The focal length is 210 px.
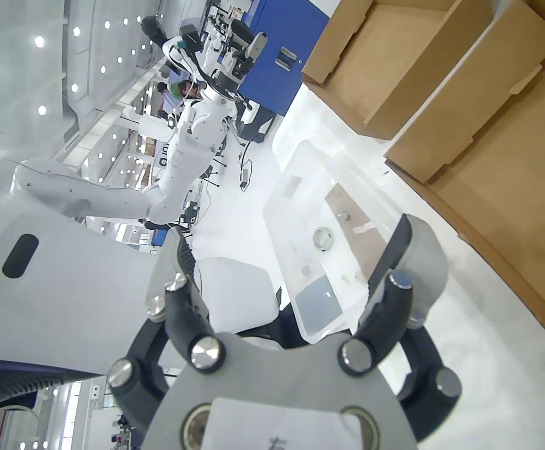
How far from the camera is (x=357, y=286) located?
0.34 metres

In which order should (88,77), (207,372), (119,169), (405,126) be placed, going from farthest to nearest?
(119,169) → (88,77) → (405,126) → (207,372)

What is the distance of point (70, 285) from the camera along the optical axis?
0.899 feet

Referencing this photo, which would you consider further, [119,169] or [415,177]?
[119,169]

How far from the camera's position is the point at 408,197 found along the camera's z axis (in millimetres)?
298

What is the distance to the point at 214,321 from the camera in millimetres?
386

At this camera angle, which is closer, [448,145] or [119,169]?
[448,145]

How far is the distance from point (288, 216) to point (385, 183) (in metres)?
0.23

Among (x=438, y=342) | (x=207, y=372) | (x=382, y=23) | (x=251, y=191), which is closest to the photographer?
(x=207, y=372)

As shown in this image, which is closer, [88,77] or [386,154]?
[386,154]

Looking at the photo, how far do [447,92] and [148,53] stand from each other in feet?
26.72

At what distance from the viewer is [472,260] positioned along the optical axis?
0.22 meters

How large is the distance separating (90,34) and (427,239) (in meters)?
6.61

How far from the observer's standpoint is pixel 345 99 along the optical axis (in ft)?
1.47

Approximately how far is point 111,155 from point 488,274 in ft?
22.47

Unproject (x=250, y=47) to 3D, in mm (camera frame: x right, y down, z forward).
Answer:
(-54, -336, 388)

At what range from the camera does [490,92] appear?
19.9 centimetres

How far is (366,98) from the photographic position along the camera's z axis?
0.40 meters

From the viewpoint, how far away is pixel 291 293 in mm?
346

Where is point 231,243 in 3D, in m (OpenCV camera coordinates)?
(-0.633, 0.384, 2.868)

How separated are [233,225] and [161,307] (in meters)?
2.98

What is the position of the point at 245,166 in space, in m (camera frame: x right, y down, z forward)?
(-0.471, -0.752, 3.063)

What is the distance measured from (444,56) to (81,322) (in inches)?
24.66
